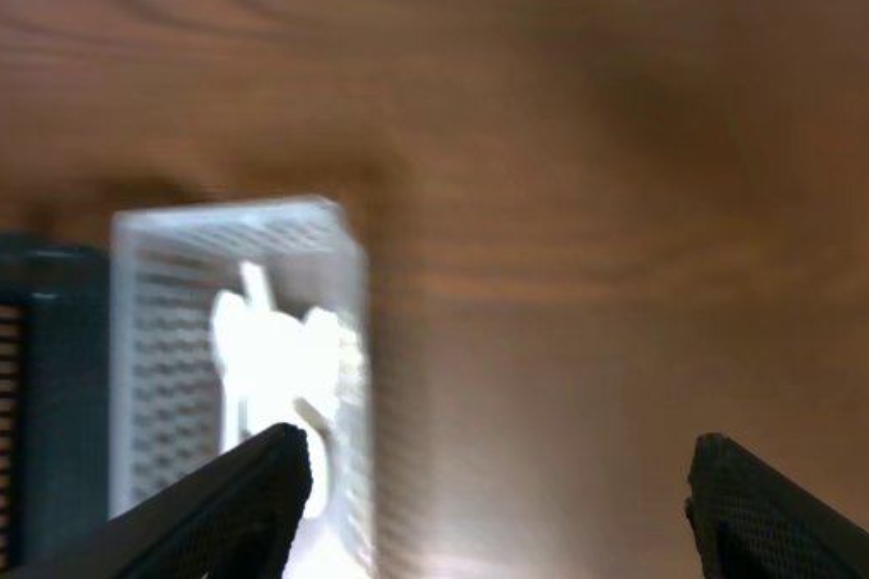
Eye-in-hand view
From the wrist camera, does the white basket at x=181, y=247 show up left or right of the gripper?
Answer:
Left.
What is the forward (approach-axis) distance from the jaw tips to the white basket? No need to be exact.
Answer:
247 millimetres.
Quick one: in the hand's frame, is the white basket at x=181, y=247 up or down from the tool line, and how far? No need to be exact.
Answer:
Down by 60 millimetres.
